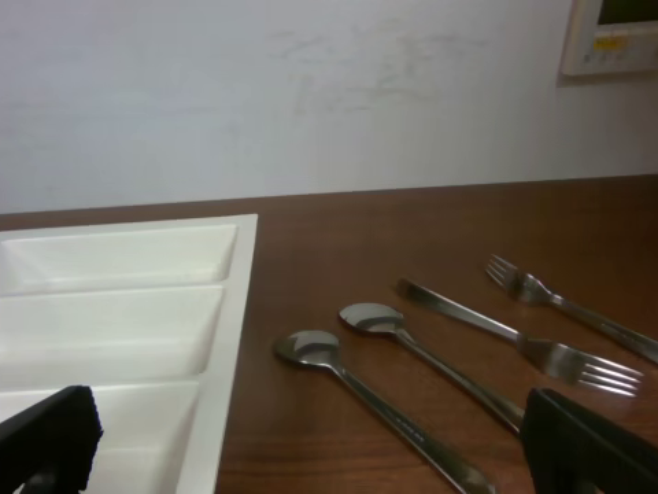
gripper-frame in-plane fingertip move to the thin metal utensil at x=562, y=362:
18.6 cm right, 14.0 cm down
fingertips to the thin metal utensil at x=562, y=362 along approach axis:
18.6 cm
